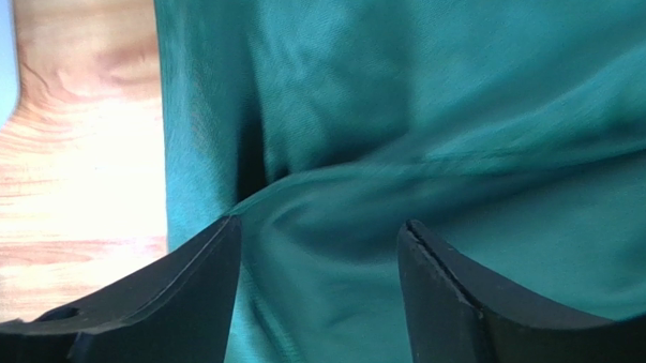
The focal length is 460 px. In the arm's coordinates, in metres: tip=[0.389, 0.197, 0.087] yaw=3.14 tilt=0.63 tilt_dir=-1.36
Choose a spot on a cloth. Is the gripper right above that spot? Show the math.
Cloth: at (500, 81)
Where the gripper would land: (340, 178)
Error right in the image ≈ 0.068 m
Error up in the image ≈ 0.043 m
Image right, in the arm's axes = (cos(yaw), sin(yaw)) = (cos(3.14), sin(3.14)) = (-1.000, 0.002)
Image up, in the arm's axes = (-sin(yaw), cos(yaw)) = (-0.002, -1.000)
Move = error right × image right + error up × image up = 0.068 × (-1.000, 0.002) + 0.043 × (-0.002, -1.000) = (-0.068, -0.043) m
New position = tip + move = (0.389, 0.197) + (-0.068, -0.043) = (0.321, 0.154) m
Distance to move = √((-0.068)² + (-0.043)²) = 0.080 m
Lined up (within 0.02 m)? 0.080 ≥ 0.02, so no
